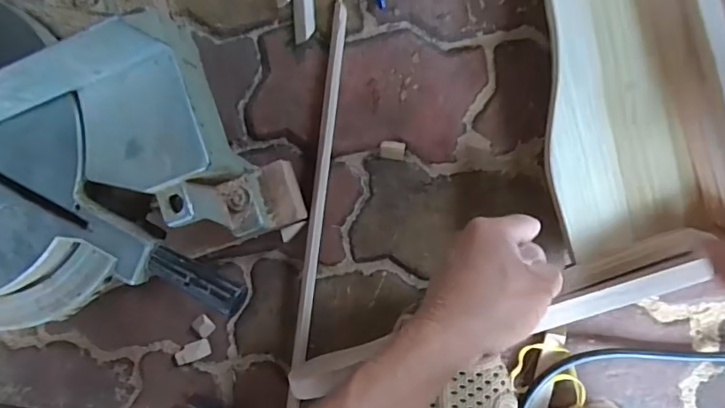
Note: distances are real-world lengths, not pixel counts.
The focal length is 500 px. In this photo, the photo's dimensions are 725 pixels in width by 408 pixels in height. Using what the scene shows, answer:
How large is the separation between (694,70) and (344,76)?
0.952 feet

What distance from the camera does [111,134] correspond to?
397mm

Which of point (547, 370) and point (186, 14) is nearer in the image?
point (547, 370)

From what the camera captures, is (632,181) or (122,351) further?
(122,351)

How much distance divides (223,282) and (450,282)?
0.583 ft

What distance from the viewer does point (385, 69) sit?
1.601 ft

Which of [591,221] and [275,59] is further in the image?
[275,59]

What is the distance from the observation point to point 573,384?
1.481ft

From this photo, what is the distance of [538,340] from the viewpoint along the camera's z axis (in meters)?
0.458

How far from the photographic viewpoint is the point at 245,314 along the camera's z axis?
0.513m

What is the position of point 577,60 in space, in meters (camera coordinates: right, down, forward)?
(0.174, -0.115, 0.417)

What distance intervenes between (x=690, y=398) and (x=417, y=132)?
0.353 metres

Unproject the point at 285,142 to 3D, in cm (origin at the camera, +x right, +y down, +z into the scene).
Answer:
(-7.7, -6.0, 50.1)

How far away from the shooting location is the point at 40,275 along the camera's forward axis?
16.65 inches

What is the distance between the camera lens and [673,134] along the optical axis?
41.3 cm

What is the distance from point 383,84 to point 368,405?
12.27 inches

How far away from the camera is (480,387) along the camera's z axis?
0.434 m

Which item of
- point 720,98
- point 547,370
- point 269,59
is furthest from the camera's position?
point 269,59

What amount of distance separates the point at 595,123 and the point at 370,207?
0.687 feet

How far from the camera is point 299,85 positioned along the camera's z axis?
0.495m

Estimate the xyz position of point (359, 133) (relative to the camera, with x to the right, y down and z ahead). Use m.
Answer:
(-0.003, -0.067, 0.491)

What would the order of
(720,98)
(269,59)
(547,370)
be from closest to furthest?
(720,98) → (547,370) → (269,59)

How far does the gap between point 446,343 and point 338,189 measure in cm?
23.3
